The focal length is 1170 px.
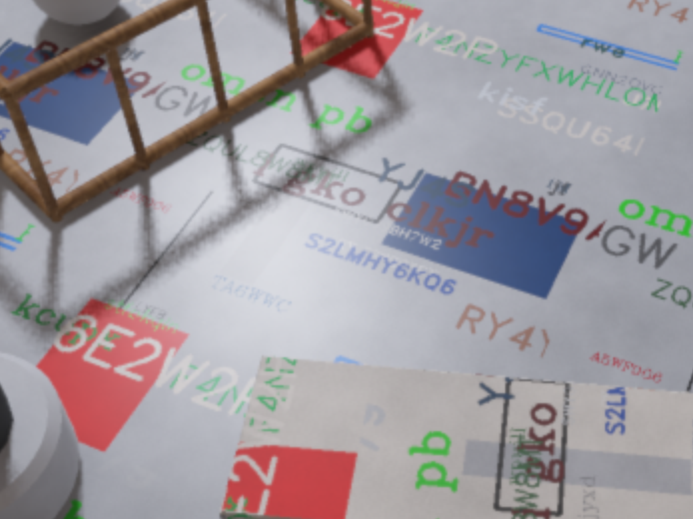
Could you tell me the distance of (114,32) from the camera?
51.9 cm

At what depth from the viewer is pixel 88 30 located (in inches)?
25.56

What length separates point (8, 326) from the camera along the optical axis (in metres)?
0.53

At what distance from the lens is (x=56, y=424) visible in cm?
45.2
